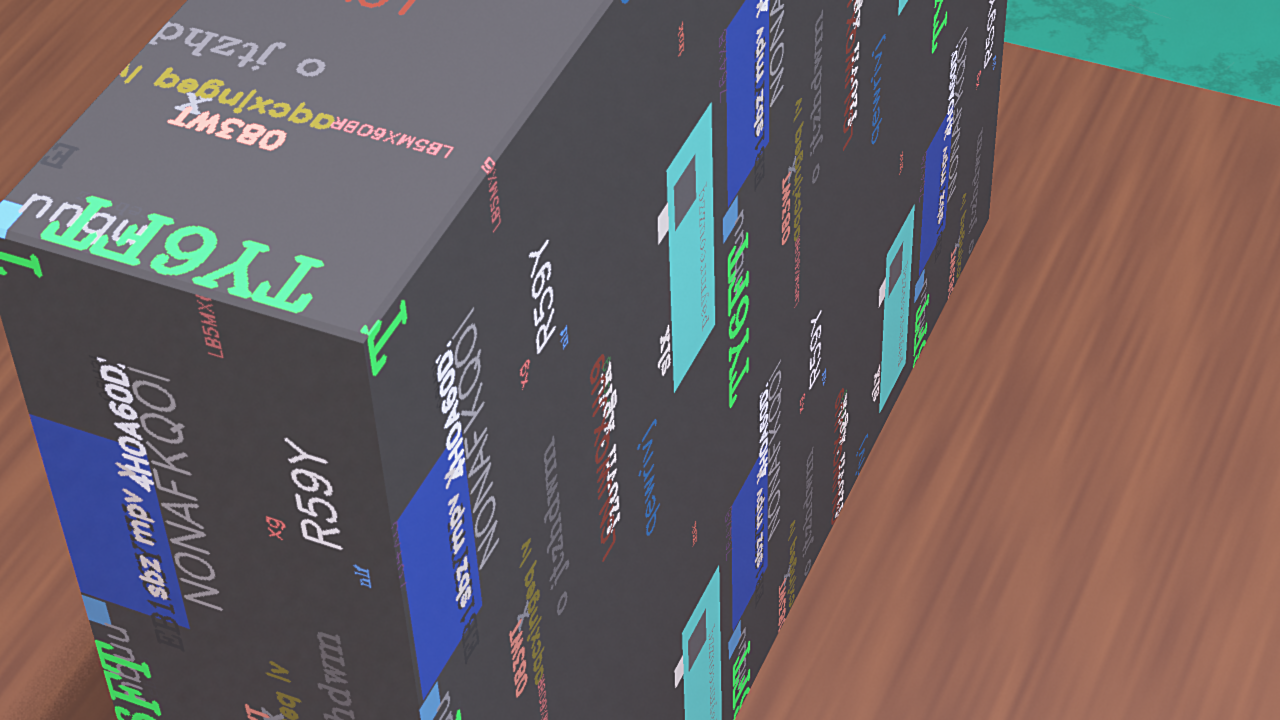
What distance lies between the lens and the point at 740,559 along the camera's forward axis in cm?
49.1

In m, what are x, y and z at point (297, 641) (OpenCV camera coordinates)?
(-0.048, 0.039, 0.351)

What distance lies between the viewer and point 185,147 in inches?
12.85

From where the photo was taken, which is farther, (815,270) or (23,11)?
(23,11)

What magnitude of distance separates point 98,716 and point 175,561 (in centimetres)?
19.0

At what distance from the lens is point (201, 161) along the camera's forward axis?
324mm

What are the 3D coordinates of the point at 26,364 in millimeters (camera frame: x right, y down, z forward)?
(-81, 1, 333)

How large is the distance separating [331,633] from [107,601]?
4.0 cm

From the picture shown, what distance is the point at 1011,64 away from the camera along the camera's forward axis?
2.212 feet

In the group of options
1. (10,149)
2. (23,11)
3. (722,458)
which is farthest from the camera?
(23,11)

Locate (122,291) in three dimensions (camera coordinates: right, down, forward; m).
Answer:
(-0.064, -0.009, 0.313)

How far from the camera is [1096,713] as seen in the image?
1.706ft

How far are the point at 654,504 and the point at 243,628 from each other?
9.4 centimetres

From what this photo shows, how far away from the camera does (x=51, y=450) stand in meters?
0.344

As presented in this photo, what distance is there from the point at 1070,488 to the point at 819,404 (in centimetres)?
7.9

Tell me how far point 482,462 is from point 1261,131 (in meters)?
0.362

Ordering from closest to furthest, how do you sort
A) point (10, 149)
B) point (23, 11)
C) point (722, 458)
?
point (722, 458) < point (10, 149) < point (23, 11)

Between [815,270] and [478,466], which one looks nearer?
[478,466]

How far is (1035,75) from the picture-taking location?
0.670 meters

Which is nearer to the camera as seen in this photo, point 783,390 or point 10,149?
point 783,390

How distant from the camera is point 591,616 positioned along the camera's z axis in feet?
1.351

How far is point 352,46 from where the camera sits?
13.40 inches

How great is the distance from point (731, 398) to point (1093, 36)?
5.969ft
